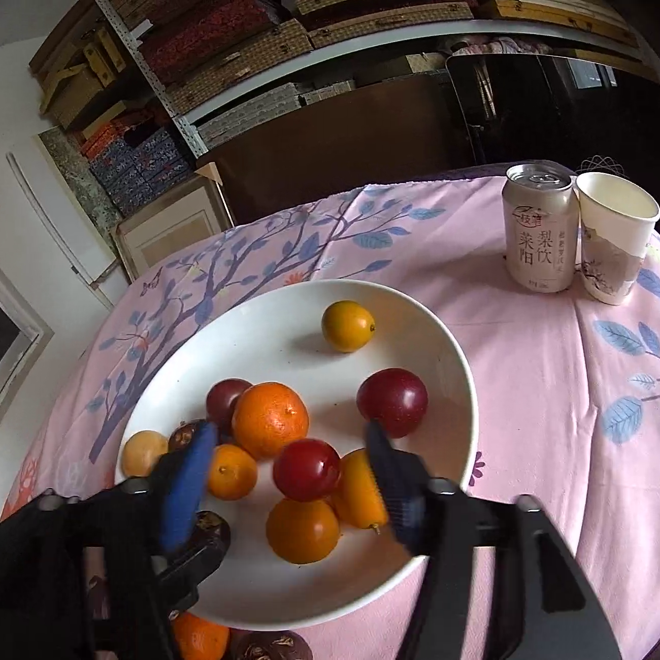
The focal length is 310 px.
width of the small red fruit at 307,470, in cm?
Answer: 2.9 centimeters
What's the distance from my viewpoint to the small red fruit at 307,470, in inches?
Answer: 4.7 inches
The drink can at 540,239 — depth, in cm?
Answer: 15.7 centimeters
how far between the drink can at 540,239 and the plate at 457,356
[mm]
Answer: 115 millimeters
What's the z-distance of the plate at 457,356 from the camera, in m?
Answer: 0.157 meters
